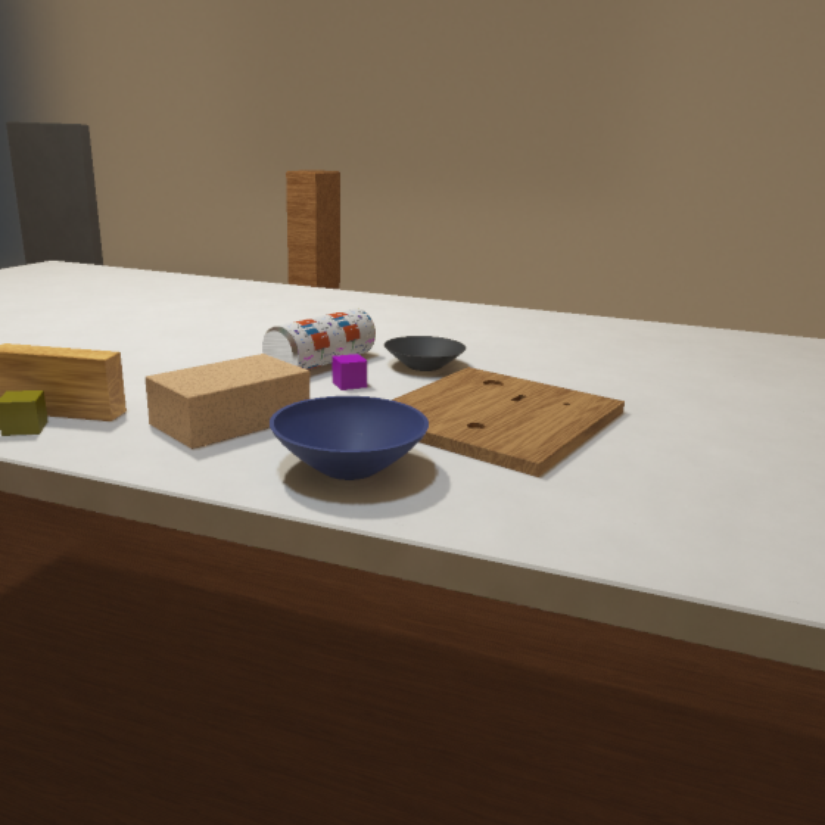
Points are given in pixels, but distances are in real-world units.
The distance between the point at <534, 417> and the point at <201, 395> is 0.284 m.
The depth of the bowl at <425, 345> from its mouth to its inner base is 0.018 m.
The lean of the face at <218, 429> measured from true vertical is 0 deg.
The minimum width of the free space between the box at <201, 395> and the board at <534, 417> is 0.048 m.
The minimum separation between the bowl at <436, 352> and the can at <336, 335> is 0.018 m.
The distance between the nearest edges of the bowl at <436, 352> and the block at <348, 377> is 0.046 m.
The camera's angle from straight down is 70 deg.
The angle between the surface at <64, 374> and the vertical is 0 deg.
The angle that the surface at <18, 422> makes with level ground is 90 deg.
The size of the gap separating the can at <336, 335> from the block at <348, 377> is 0.028 m.
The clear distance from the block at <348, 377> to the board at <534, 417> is 0.060 m.
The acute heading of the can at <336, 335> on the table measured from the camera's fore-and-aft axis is 36 deg.
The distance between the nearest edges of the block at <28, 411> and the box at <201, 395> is 0.084 m.
